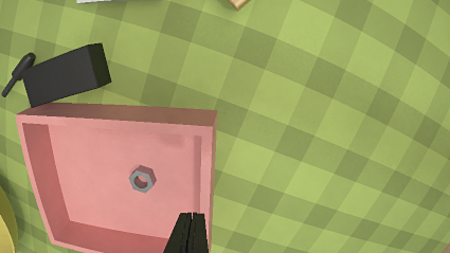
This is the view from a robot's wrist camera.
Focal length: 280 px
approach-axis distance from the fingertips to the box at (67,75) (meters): 0.063
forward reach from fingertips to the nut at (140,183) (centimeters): 9.5
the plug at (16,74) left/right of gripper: left
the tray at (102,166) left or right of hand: left
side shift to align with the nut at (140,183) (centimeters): 5.2 left
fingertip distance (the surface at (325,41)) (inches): 5.8
